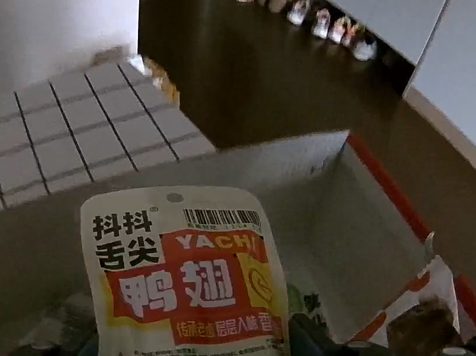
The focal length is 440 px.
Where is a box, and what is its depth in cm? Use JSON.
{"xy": [328, 168], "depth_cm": 28.6}
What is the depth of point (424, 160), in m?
1.56
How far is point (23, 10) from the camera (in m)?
0.92
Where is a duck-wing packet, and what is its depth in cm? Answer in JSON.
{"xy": [188, 308], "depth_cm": 14.4}
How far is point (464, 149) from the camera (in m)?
1.57
